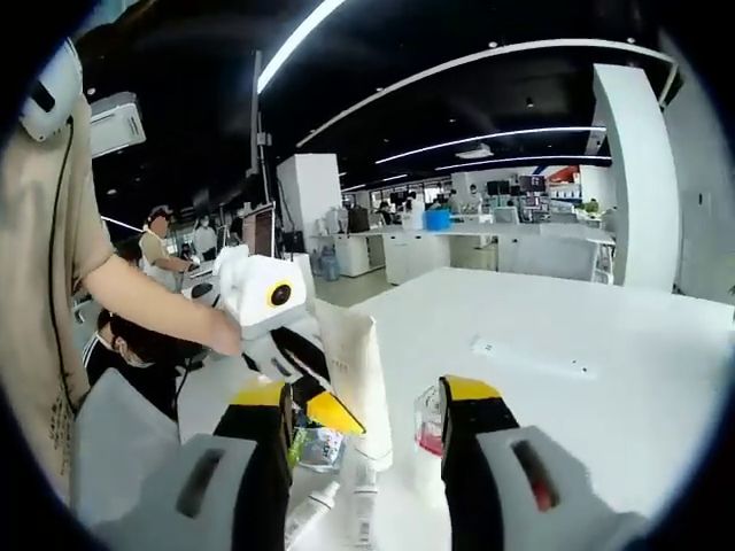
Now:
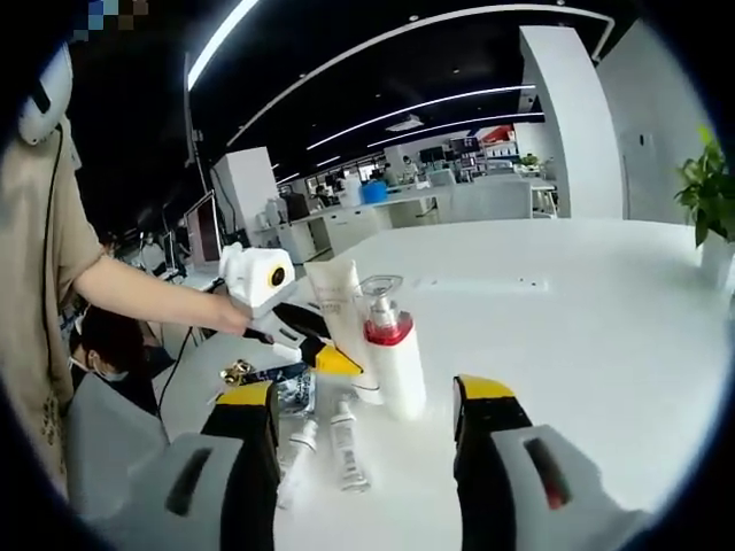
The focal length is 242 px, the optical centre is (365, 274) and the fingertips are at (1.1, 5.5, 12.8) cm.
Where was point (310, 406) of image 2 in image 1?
[336, 465]
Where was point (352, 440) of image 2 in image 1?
[371, 513]
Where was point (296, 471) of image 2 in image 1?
[310, 528]
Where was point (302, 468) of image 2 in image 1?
[316, 527]
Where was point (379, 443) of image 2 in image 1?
[399, 520]
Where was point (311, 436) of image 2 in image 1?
[331, 497]
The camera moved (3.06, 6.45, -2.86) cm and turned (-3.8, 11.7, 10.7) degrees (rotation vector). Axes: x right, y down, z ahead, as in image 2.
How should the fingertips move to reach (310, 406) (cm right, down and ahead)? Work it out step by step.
Match in image 1: (336, 465)
Lens distortion: too large to triangulate
Estimated depth ≈ 28.4 cm
Right of the camera ≈ -7.4 cm
Down from the camera ≈ 17.9 cm
Offset = (right, down, depth) - fingertips = (-7.4, 17.9, 28.4) - (1.1, 5.5, 12.8) = (-8.5, 12.4, 15.6) cm
Between the fingers? no
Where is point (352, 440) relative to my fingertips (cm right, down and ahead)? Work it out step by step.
Match in image 1: (371, 513)
Lens distortion: too large to triangulate
Estimated depth ≈ 19.8 cm
Right of the camera ≈ -1.3 cm
Down from the camera ≈ 16.5 cm
Offset = (right, down, depth) - fingertips = (-1.3, 16.5, 19.8) - (1.1, 5.5, 12.8) = (-2.4, 11.0, 7.0) cm
Between the fingers? no
